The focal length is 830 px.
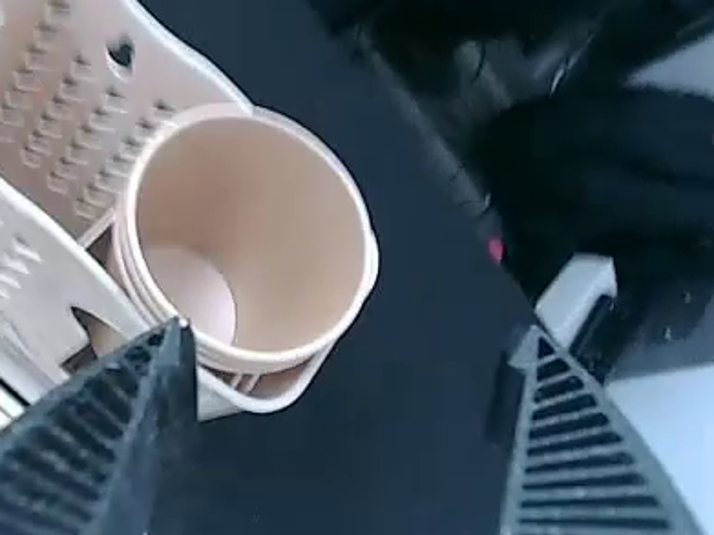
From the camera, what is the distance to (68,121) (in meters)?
0.320

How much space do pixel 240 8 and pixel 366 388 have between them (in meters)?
0.222

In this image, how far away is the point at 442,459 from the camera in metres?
0.456

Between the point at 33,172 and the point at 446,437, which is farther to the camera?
the point at 446,437

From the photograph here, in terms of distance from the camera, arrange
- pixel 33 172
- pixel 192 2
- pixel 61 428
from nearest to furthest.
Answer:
1. pixel 61 428
2. pixel 33 172
3. pixel 192 2

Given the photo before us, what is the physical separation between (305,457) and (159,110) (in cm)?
19.6

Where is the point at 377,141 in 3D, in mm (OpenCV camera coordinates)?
(12, -74, 489)

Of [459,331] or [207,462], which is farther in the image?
[459,331]

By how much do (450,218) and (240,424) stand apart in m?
0.186

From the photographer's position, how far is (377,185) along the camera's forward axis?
480 mm

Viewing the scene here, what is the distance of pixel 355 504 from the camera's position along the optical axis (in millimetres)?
421

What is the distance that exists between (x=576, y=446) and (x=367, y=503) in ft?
1.100

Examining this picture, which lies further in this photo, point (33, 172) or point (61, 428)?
point (33, 172)

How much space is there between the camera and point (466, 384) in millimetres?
478

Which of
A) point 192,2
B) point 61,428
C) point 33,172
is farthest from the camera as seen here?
point 192,2

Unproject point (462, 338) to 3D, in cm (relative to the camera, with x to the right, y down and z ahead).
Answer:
(5.9, 4.0, 48.6)

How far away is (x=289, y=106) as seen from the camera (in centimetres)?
46.1

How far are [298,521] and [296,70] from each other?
24.3 cm

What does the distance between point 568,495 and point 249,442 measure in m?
0.315

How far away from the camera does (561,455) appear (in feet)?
0.337

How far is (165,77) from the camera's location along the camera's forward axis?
0.280 m

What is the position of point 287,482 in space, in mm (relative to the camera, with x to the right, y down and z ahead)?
(-33, 102, 403)

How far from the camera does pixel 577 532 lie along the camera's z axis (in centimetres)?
9.3
